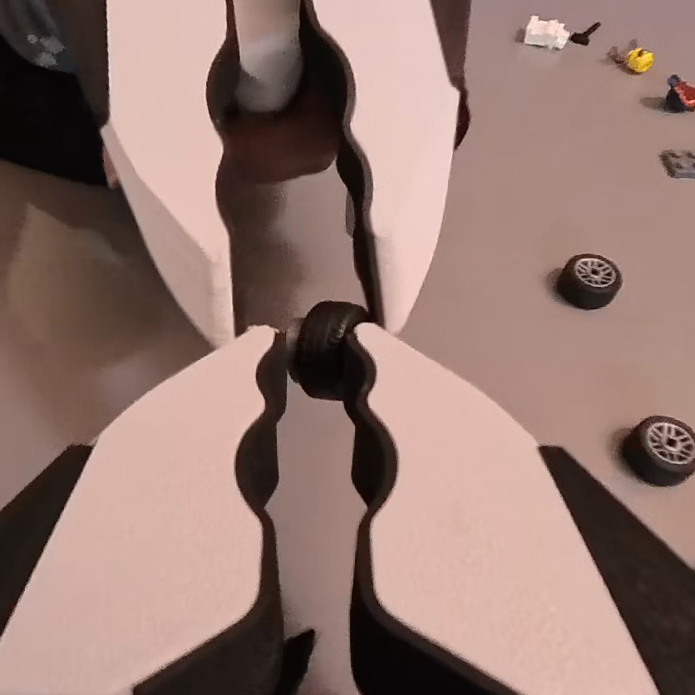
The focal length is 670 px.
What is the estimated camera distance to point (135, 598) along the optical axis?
7.1cm

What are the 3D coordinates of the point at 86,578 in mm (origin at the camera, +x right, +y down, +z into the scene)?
(-30, 26, 72)

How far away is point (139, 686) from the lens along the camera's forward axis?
0.062 m

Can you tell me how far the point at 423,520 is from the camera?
0.271 feet

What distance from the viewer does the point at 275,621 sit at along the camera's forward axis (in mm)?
75

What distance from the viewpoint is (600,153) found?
0.314 metres

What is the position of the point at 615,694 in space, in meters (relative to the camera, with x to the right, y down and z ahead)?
(0.025, 0.033, 0.064)

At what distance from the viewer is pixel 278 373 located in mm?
123

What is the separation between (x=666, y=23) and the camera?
1.302ft

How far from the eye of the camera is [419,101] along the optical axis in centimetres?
14.7

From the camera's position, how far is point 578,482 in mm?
90
